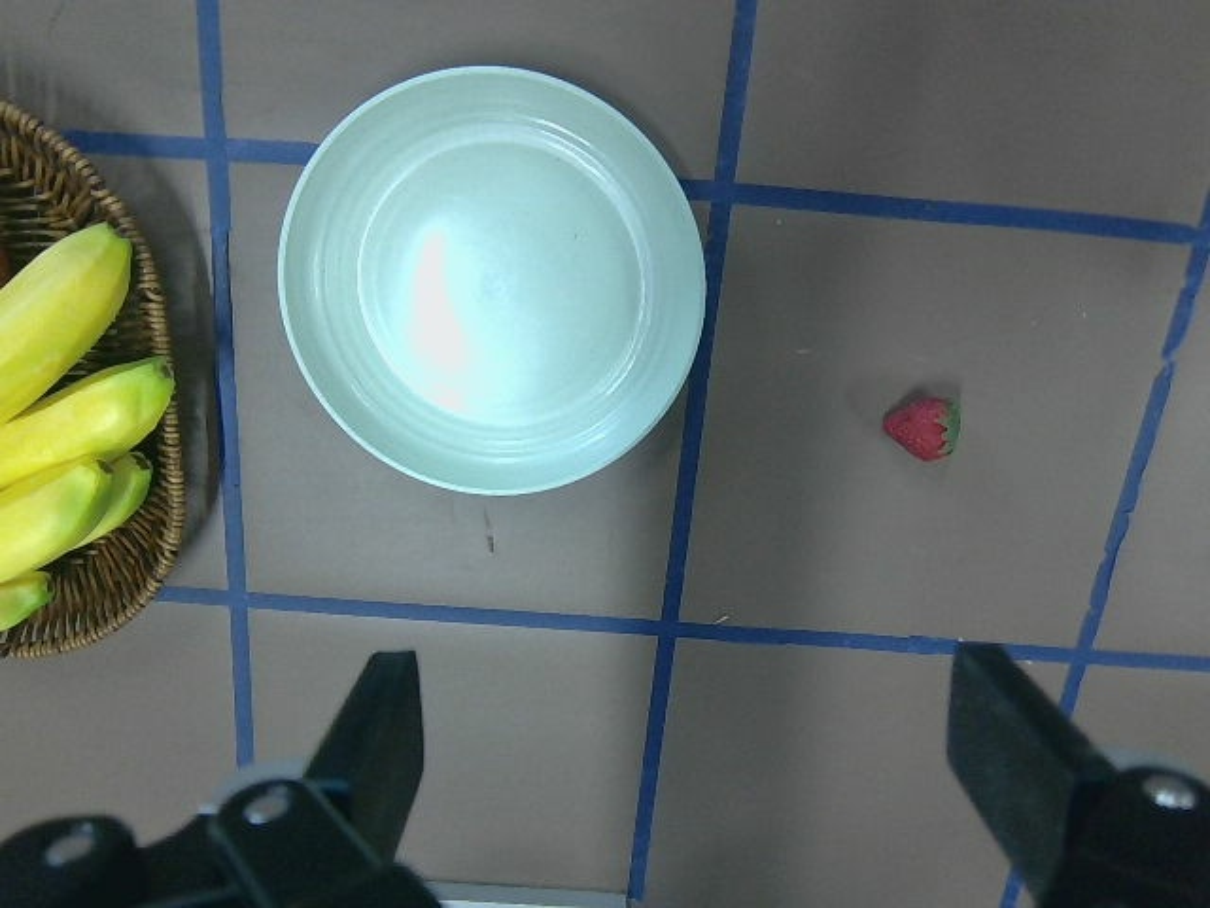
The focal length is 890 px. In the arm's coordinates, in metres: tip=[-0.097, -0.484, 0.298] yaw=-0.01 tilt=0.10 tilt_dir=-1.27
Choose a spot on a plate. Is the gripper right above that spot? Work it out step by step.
Plate: at (494, 275)
Spot straight below the gripper: (636, 353)
Gap right in the picture ~ -0.068 m
Gap up in the picture ~ 0.039 m
Picture right, in the arm's axes = (cos(yaw), sin(yaw)) = (cos(-0.01), sin(-0.01)) = (1.000, -0.010)
Picture up, in the arm's axes = (-sin(yaw), cos(yaw)) = (0.010, 1.000)
Move = gap right * picture right + gap up * picture up = -0.068 * (1.000, -0.010) + 0.039 * (0.010, 1.000) = (-0.068, 0.040) m
Goal = tip + move = (-0.097, -0.484) + (-0.068, 0.040) = (-0.165, -0.444) m
Length of the move = sqrt((-0.068)**2 + 0.040**2) = 0.079 m
Lined up (within 0.02 m)? 0.079 >= 0.02, so no
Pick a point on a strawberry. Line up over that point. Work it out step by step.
Strawberry: at (927, 424)
Spot straight below the gripper: (636, 353)
Gap right in the picture ~ 0.141 m
Gap up in the picture ~ -0.037 m
Picture right, in the arm's axes = (cos(yaw), sin(yaw)) = (cos(-0.01), sin(-0.01)) = (1.000, -0.010)
Picture up, in the arm's axes = (-sin(yaw), cos(yaw)) = (0.010, 1.000)
Move = gap right * picture right + gap up * picture up = 0.141 * (1.000, -0.010) + (-0.037) * (0.010, 1.000) = (0.141, -0.038) m
Goal = tip + move = (-0.097, -0.484) + (0.141, -0.038) = (0.044, -0.522) m
Length of the move = sqrt(0.141**2 + (-0.038)**2) = 0.146 m
Lined up before the move (within 0.02 m)? 0.146 >= 0.02, so no
